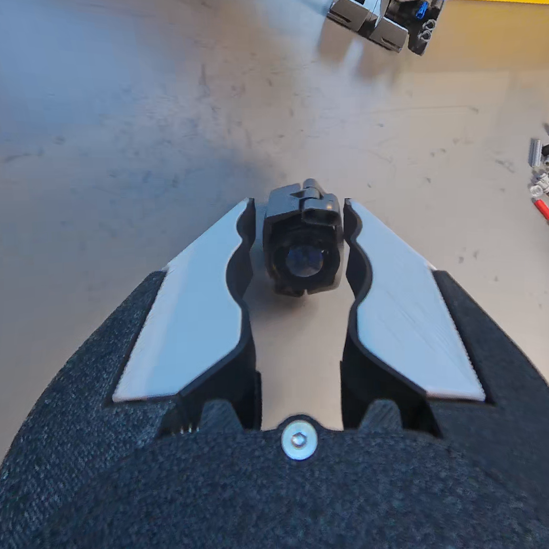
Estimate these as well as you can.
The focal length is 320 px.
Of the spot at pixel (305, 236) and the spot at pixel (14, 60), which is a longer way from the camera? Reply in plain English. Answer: The spot at pixel (14, 60), it's more distant.
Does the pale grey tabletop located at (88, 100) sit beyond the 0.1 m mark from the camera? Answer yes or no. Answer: Yes.
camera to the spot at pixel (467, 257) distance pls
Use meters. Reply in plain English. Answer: The depth is 0.190 m.
